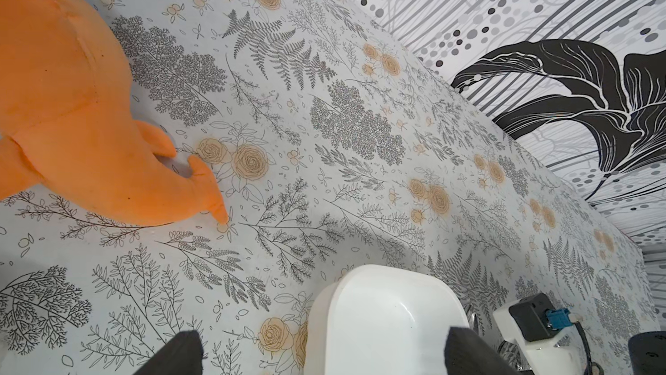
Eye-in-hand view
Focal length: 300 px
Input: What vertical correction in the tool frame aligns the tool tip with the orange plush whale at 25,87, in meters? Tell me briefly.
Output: Move the gripper 0.048 m up.
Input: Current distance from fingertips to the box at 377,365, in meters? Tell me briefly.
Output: 0.262 m.
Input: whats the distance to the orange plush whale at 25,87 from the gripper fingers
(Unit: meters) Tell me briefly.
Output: Around 0.225 m to the orange plush whale at 25,87.
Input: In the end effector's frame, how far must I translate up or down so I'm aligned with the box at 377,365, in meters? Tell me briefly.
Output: It's 0.219 m down.
